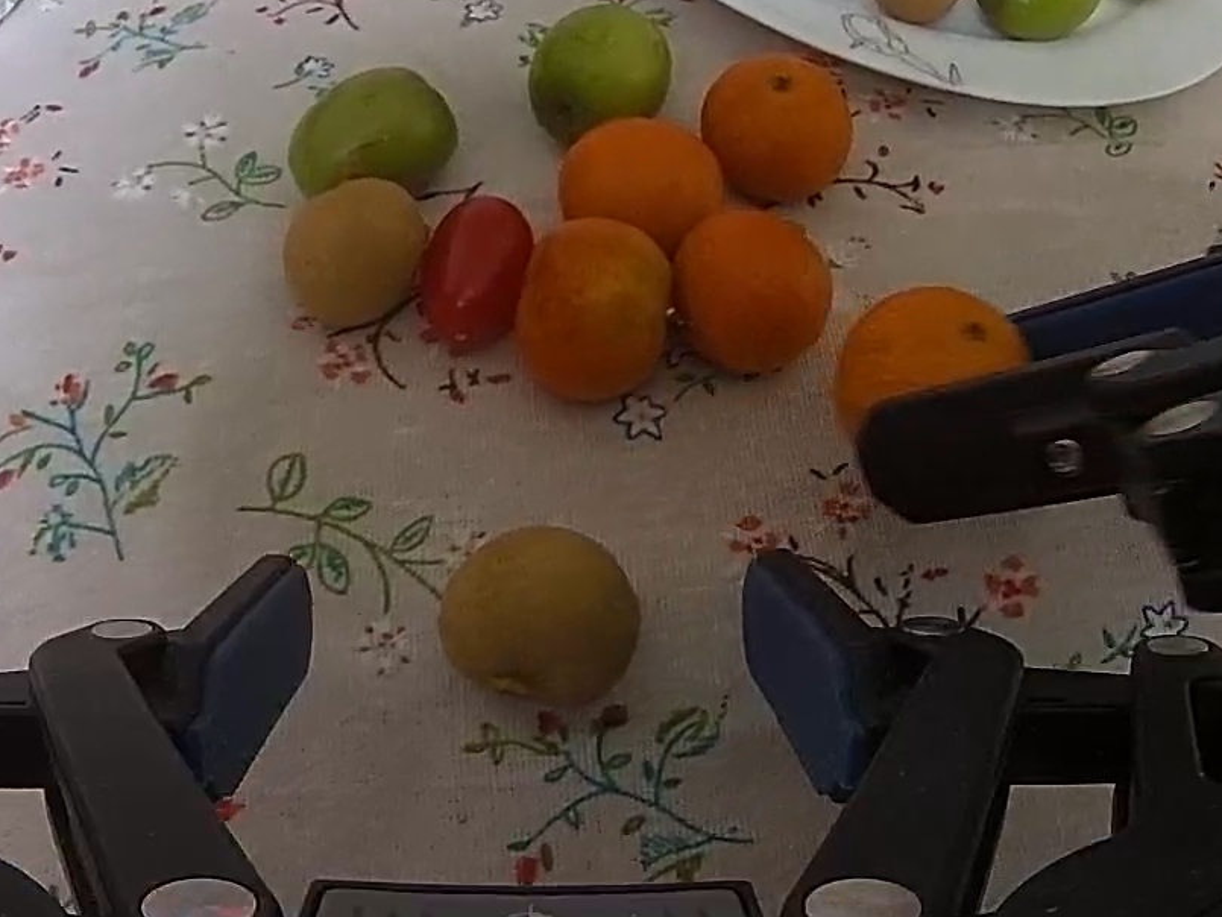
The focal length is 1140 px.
The width of the brown fruit is 3.0 cm.
In this image, the depth of the brown fruit is roughly 16.0 cm.
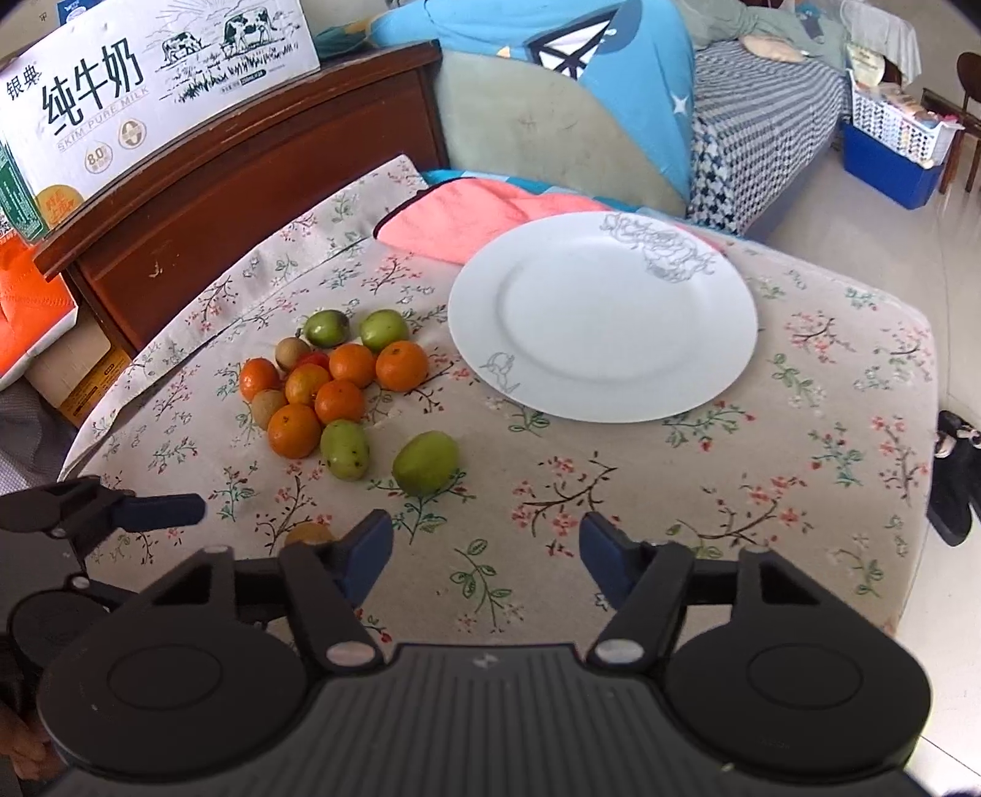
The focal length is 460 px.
The width of the loose round green fruit is 3.6 cm.
In this image, the depth of the flowered tablecloth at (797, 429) is roughly 21.9 cm.
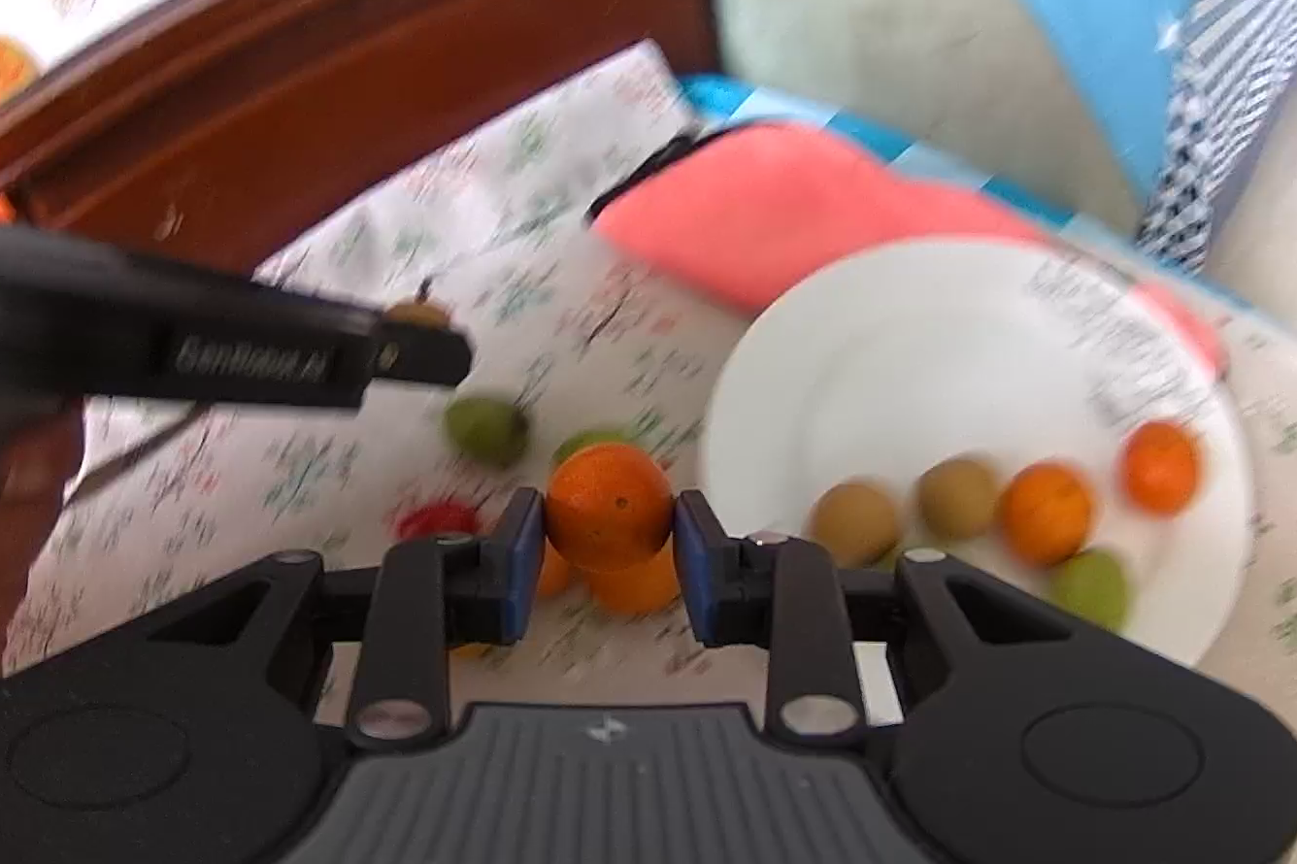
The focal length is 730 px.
The width of the green fruit is 3.4 cm.
In this image, the depth of the white plate is roughly 25.8 cm.
